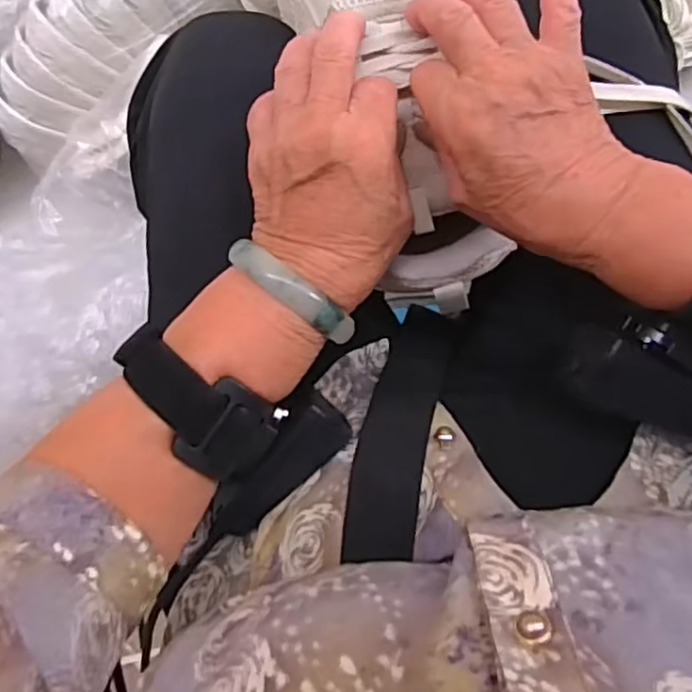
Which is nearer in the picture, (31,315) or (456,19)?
(456,19)

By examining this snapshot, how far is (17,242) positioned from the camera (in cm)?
83.3

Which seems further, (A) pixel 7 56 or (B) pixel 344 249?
(A) pixel 7 56

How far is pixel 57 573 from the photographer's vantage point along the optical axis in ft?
0.79

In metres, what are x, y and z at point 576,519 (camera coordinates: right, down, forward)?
(0.075, 0.052, 0.230)

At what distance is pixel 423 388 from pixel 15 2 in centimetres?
66.8

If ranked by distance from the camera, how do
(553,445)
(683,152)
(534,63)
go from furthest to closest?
1. (683,152)
2. (553,445)
3. (534,63)

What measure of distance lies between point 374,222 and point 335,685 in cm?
16.1

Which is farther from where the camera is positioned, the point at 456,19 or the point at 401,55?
the point at 401,55

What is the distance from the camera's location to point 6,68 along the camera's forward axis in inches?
27.61

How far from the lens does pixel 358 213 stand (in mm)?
270

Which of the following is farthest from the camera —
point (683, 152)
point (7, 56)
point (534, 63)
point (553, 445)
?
point (7, 56)

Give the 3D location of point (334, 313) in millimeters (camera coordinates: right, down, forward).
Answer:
(-5, -17, 280)

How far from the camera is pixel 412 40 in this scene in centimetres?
30.8

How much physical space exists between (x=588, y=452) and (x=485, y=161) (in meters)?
0.13

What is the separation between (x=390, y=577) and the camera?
23.8 centimetres

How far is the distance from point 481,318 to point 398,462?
0.14m

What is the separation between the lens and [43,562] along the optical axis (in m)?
0.24

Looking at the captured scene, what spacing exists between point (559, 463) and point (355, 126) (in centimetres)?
16.5

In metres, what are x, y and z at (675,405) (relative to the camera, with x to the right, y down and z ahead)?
(0.131, 0.020, 0.272)

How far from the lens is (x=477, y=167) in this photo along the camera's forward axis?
26.4 cm

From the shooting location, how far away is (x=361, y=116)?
0.883 feet

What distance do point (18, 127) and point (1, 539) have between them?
0.66m
